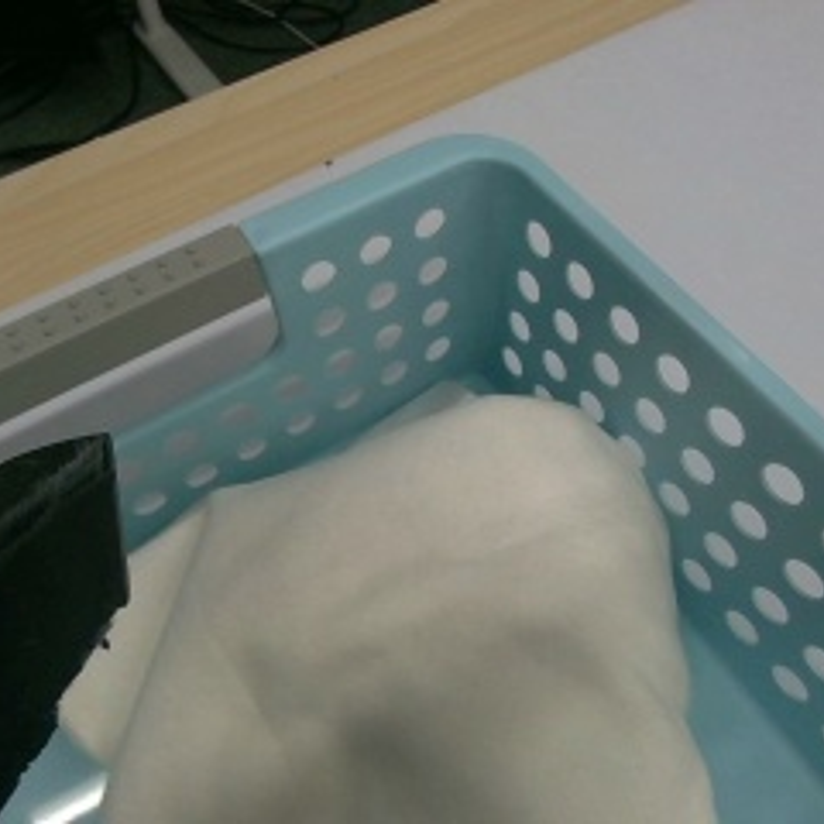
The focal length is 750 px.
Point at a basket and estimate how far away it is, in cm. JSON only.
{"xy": [448, 272], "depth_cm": 19.3}
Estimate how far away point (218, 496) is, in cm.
18.7
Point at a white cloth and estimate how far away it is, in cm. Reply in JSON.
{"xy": [417, 667], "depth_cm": 14.9}
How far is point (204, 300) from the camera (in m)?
0.156
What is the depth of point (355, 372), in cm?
20.1
